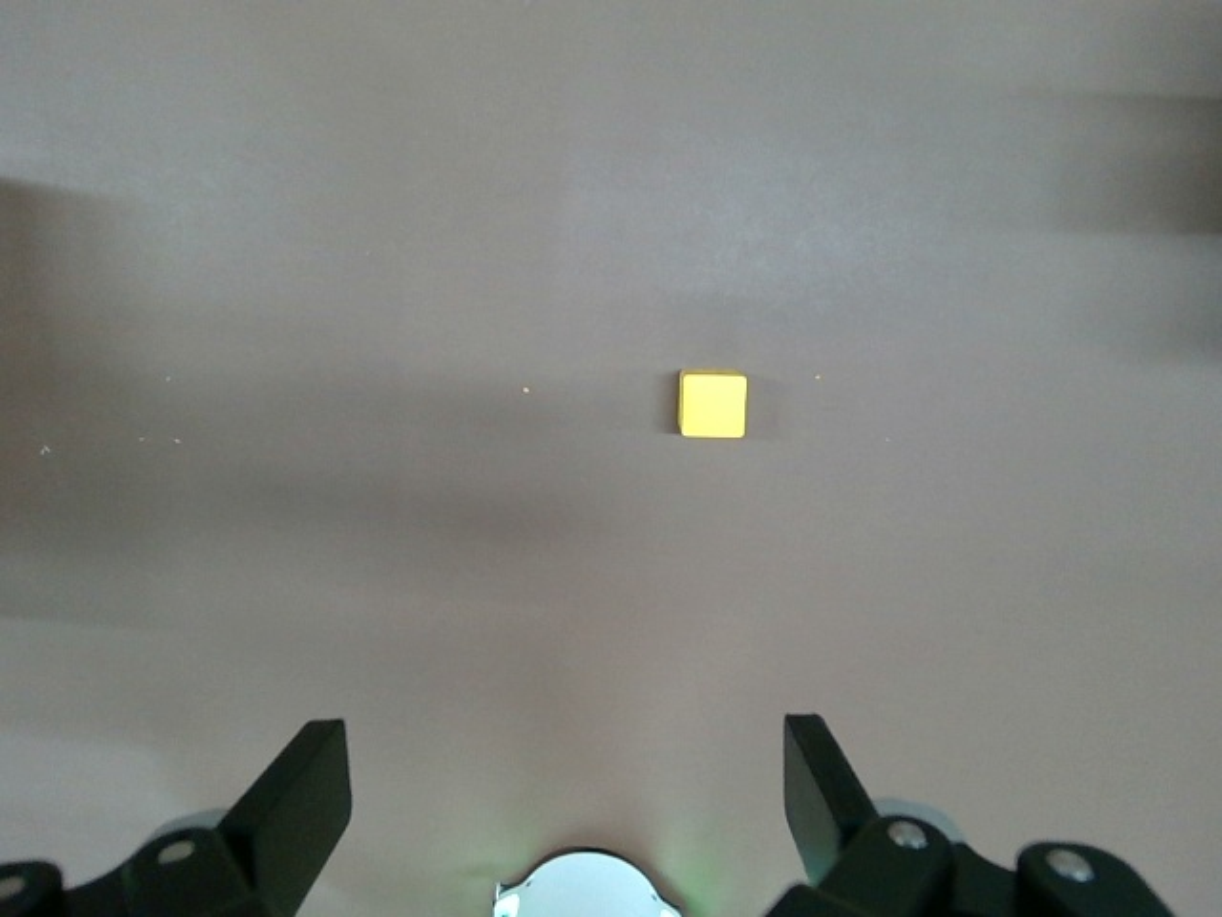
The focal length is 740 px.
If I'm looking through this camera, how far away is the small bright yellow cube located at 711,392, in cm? 58.2 cm
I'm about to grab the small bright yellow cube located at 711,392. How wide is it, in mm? 51 mm
